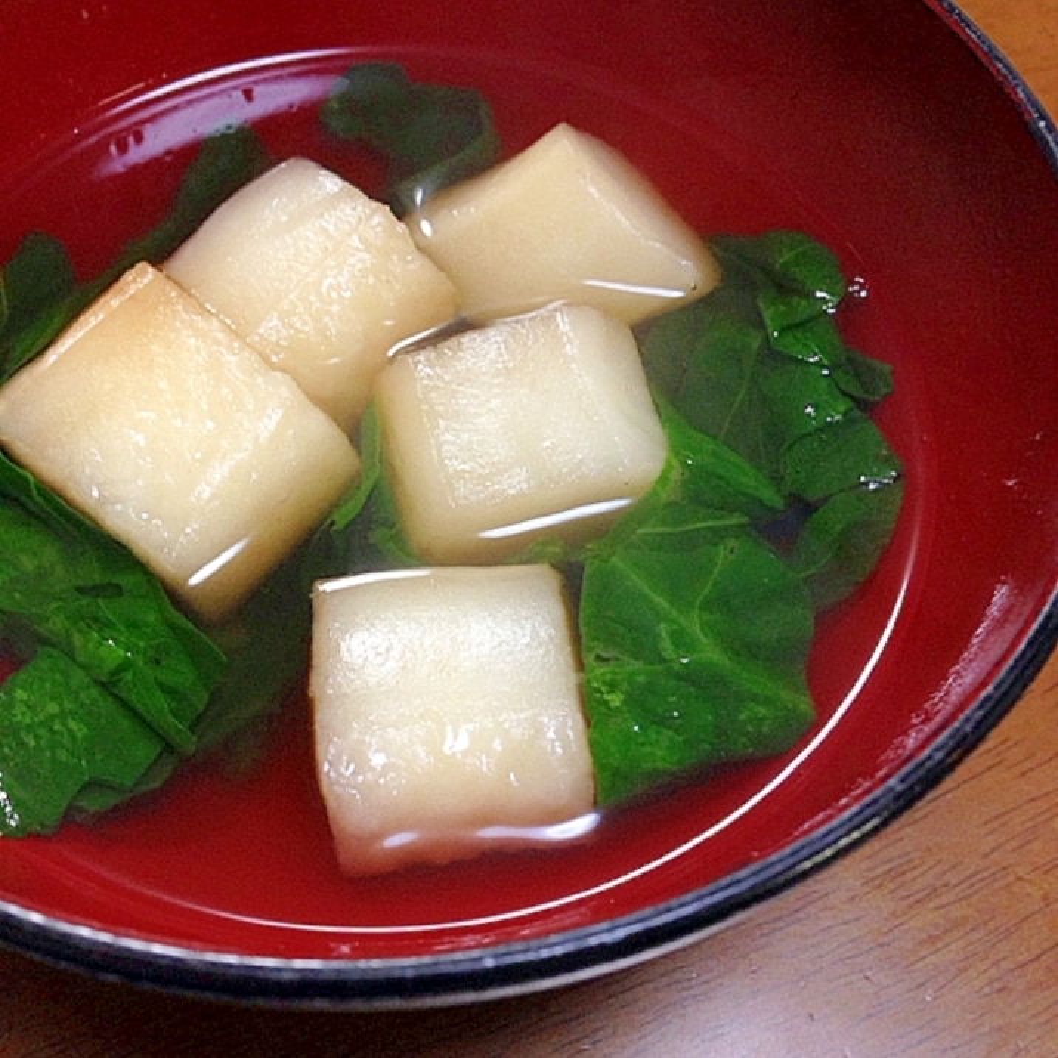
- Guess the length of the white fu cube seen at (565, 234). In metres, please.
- around 0.029 m
